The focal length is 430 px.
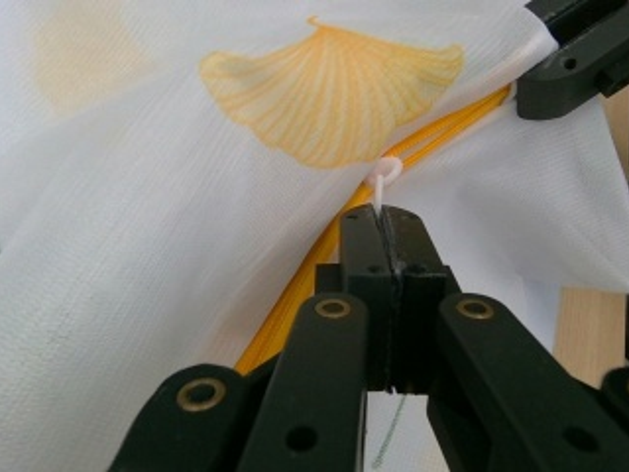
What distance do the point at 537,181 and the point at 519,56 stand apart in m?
0.049

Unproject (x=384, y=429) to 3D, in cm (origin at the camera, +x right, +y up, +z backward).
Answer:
(2.1, -5.7, -12.5)

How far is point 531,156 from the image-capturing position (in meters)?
0.163

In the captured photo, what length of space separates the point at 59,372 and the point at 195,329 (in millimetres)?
27

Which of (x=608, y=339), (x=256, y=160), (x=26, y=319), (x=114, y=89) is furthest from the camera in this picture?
(x=608, y=339)

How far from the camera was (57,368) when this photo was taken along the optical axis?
0.083m

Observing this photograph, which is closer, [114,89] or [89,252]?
[89,252]

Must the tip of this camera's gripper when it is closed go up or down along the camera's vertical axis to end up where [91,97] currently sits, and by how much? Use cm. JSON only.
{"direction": "up", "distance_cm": 4.4}

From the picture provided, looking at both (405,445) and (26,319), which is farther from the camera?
(405,445)

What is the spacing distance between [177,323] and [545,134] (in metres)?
0.149

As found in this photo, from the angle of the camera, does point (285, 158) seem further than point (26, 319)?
Yes

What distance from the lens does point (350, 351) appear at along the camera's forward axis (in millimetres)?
62

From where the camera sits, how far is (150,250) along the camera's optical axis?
0.091 m

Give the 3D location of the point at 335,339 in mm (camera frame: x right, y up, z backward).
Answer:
(3, -16, -65)

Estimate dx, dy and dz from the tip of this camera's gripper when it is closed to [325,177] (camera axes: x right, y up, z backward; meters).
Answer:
(-0.012, 0.018, -0.004)

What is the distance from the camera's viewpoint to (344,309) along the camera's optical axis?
0.073m

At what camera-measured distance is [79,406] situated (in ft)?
0.280

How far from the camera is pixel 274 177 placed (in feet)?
0.351

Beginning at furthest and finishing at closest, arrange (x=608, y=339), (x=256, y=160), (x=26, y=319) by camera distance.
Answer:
(x=608, y=339)
(x=256, y=160)
(x=26, y=319)

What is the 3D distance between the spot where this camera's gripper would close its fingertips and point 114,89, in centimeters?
9.4

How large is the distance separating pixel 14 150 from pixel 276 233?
7.5 cm

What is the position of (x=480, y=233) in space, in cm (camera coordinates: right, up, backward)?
(6.7, 0.1, -16.9)

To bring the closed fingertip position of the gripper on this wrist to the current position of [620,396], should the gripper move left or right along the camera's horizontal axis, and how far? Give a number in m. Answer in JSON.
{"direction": "right", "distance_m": 0.025}

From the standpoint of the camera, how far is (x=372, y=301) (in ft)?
0.260

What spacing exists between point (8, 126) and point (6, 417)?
0.262ft

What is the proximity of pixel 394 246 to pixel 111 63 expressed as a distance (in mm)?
110

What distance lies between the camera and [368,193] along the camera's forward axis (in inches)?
4.96
